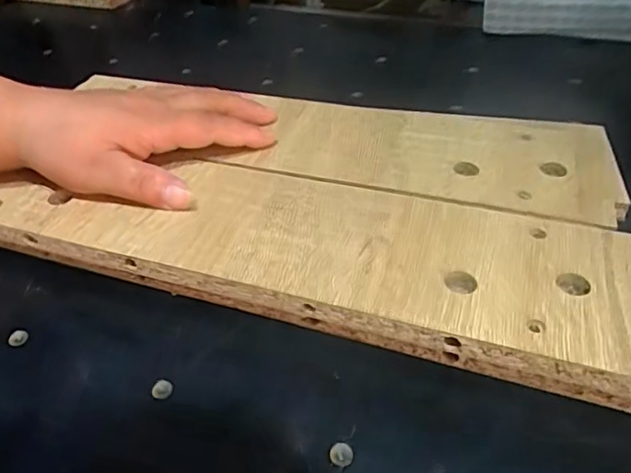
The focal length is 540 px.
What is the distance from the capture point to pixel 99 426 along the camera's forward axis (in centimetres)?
22.2

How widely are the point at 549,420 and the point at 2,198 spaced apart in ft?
1.005

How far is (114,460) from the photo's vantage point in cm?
21.0

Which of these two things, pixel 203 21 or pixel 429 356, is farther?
pixel 203 21

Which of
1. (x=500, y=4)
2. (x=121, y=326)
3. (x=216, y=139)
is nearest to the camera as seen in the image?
(x=121, y=326)

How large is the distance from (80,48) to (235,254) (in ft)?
1.599

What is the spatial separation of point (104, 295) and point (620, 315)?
250 mm

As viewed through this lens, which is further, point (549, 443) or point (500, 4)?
point (500, 4)

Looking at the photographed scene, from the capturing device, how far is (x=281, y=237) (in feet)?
0.917

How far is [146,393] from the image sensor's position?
0.236m

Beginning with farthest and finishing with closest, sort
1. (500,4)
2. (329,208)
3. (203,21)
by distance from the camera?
(203,21) > (500,4) > (329,208)

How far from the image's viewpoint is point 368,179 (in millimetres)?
315

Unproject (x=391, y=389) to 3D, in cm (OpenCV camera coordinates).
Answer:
(3.3, 6.8, 24.0)

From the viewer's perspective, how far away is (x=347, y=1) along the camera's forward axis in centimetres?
67.6

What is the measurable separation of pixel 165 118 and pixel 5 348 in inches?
6.04

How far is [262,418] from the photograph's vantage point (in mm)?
228

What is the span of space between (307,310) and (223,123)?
0.147 metres

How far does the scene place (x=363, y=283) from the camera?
253 millimetres

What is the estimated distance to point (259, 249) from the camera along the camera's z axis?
27.3cm

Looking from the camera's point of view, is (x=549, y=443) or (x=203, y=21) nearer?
(x=549, y=443)

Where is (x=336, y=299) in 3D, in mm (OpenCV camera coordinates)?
(9, 29, 243)

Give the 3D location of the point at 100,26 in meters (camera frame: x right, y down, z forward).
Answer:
(-0.258, -0.253, 0.631)

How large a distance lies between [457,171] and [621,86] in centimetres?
22.8
